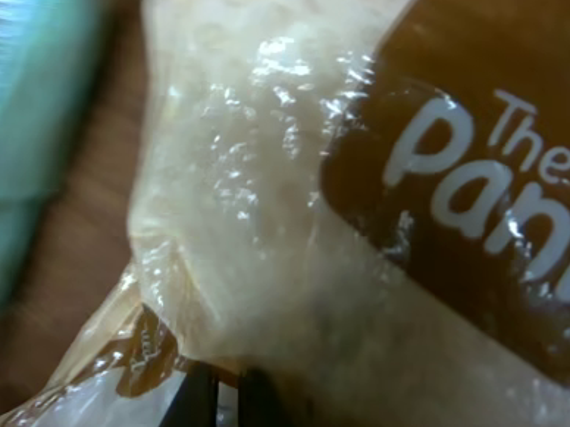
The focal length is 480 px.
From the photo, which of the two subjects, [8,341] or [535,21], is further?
[8,341]

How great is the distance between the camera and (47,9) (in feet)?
0.285

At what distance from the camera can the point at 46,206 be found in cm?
12.0

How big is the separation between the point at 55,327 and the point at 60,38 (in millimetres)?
73

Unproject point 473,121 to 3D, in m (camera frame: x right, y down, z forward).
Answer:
(0.037, -0.018, 0.097)

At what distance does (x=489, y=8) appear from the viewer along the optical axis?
3.70 inches

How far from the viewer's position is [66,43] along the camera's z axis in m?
0.092

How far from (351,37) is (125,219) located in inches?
2.63

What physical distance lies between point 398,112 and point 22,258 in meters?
0.099

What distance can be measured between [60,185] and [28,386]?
0.056 m

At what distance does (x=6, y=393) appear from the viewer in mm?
124

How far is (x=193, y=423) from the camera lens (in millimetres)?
69

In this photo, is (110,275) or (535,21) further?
(110,275)

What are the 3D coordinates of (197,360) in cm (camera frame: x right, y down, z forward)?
(-1.8, 3.0, 9.7)

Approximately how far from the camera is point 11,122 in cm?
8.9

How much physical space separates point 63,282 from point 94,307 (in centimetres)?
1.1

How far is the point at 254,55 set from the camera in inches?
4.16

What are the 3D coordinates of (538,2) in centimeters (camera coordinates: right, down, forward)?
(4.6, -3.9, 9.2)

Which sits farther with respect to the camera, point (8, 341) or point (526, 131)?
point (8, 341)

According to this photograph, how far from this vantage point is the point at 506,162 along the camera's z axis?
0.096 m
